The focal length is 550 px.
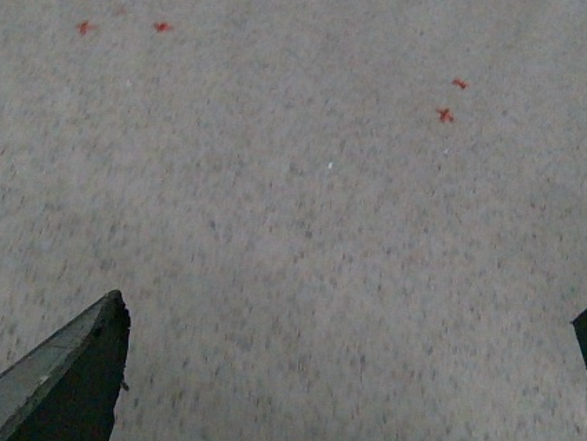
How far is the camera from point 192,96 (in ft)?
1.114

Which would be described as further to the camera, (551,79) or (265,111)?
(551,79)

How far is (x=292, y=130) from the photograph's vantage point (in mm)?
331

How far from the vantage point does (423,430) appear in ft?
0.706

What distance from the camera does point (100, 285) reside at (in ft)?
0.780

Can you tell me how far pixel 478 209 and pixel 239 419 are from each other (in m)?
0.179

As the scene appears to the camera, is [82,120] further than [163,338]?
Yes

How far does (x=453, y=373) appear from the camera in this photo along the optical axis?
0.234 metres

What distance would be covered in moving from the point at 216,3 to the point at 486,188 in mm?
254

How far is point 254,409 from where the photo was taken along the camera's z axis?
8.31 inches

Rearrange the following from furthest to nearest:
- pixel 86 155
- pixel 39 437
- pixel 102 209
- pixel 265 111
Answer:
pixel 265 111 → pixel 86 155 → pixel 102 209 → pixel 39 437

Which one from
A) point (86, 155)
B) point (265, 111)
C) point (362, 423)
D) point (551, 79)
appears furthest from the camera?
point (551, 79)

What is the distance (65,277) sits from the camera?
238mm

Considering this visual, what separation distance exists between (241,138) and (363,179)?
0.074 meters

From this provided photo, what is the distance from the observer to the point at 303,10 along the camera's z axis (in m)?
0.444

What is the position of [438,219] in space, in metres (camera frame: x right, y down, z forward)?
(0.079, -0.001, 0.298)

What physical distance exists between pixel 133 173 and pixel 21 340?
102 mm

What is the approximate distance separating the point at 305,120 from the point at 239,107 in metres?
0.042

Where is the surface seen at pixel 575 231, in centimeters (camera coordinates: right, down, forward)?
(16.0, 0.6, 30.9)

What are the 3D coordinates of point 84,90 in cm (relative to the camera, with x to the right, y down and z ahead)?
(-12.4, -7.7, 32.6)

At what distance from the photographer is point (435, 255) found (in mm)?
279

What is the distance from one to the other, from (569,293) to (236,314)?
0.550 feet
